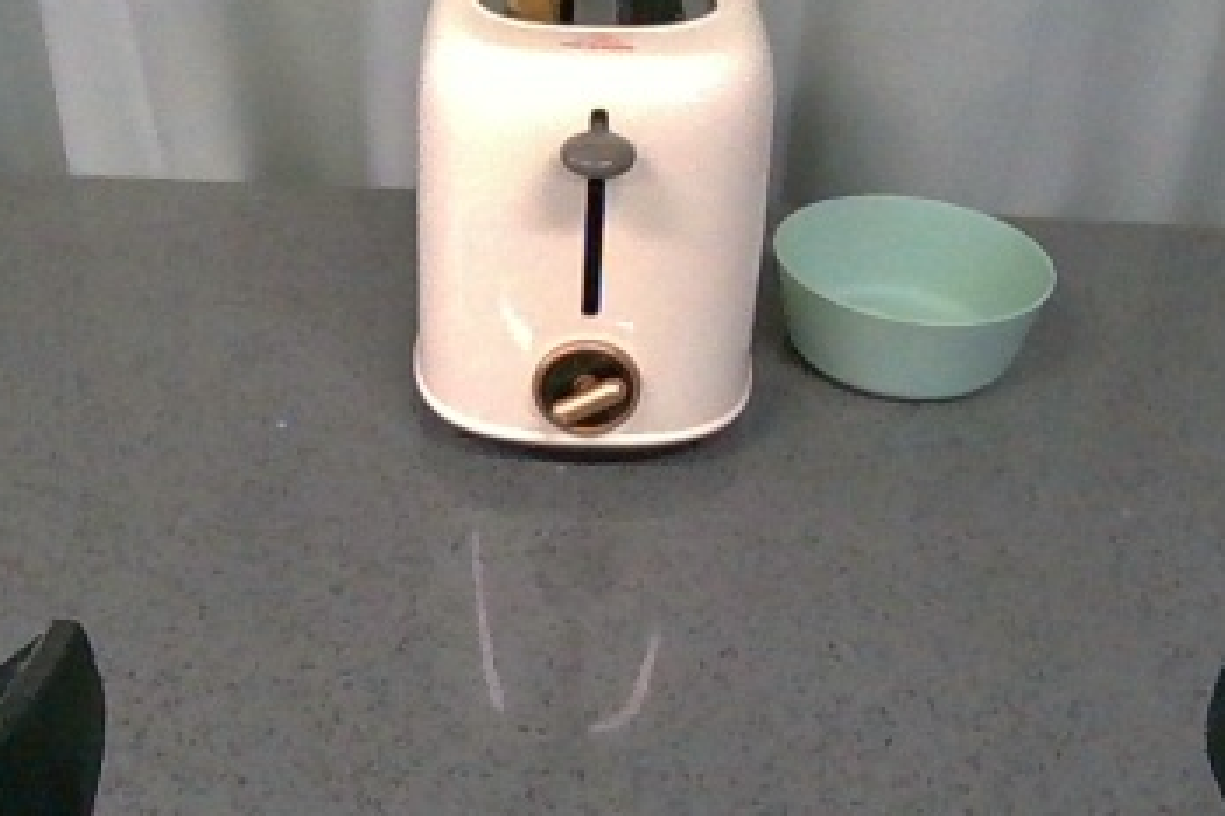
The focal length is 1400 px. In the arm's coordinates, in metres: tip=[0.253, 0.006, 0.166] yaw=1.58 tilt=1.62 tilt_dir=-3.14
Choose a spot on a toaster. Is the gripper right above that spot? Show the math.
Toaster: at (596, 141)
Spot straight below the gripper: below the picture
Offset right in the picture ≈ 0.020 m
Offset up in the picture ≈ 0.354 m
Picture right, in the arm's axes = (cos(yaw), sin(yaw)) = (cos(1.58), sin(1.58)) = (-0.009, 1.000)
Picture up, in the arm's axes = (-sin(yaw), cos(yaw)) = (-1.000, -0.009)
Move = offset right × picture right + offset up × picture up = 0.020 × (-0.009, 1.000) + 0.354 × (-1.000, -0.009) = (-0.354, 0.017) m
Goal = tip + move = (0.253, 0.006) + (-0.354, 0.017) = (-0.101, 0.023) m
Distance to move = √((-0.354)² + 0.017²) = 0.354 m
Lined up (within 0.02 m)? 0.354 ≥ 0.02, so no
